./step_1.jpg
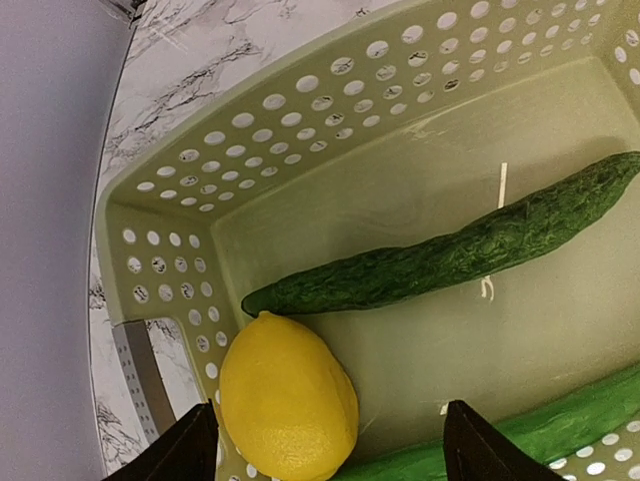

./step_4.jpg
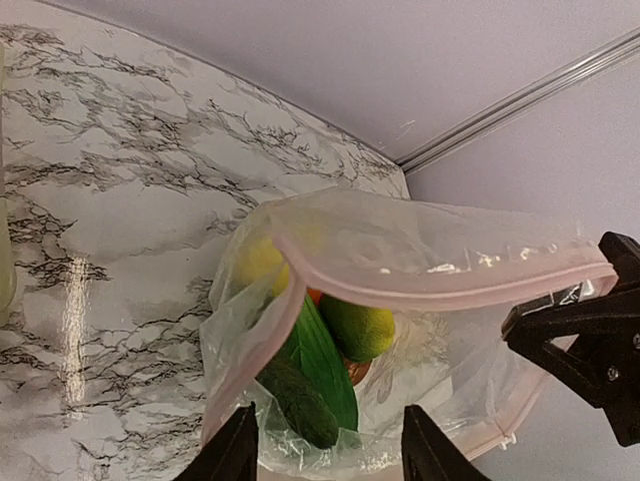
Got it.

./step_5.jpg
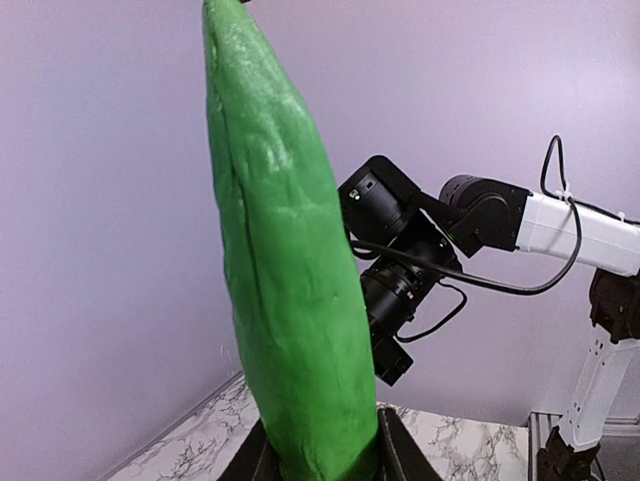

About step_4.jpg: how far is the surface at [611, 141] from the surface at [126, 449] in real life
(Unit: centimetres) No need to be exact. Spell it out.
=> Eighty centimetres.
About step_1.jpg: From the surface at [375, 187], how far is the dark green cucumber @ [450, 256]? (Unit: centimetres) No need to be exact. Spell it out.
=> Six centimetres.
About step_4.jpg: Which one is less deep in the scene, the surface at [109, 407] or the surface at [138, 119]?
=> The surface at [109, 407].
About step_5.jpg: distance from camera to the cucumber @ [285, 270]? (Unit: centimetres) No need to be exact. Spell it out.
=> Six centimetres.
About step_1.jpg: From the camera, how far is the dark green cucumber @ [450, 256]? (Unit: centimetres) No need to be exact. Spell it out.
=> Fourteen centimetres.
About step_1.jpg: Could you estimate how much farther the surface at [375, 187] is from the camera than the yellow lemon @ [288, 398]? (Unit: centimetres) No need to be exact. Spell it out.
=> Four centimetres.
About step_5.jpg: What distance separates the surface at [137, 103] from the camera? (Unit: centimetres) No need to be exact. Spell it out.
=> Fifty-three centimetres.
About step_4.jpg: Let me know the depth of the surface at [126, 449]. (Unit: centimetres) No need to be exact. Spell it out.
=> Nineteen centimetres.
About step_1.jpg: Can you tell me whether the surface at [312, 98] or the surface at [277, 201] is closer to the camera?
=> The surface at [312, 98].
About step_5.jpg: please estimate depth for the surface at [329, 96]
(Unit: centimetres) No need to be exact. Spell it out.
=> Sixty-four centimetres.
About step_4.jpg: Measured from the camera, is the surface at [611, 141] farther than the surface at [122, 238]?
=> Yes.
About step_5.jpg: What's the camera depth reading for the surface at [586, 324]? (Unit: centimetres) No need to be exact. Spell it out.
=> Fifty-one centimetres.
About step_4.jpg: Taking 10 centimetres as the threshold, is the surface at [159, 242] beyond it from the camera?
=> Yes.
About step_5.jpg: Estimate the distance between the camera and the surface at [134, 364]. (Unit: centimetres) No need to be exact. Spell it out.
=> Fifty-six centimetres.
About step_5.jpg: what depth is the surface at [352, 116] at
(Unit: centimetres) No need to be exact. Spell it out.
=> Sixty-three centimetres.
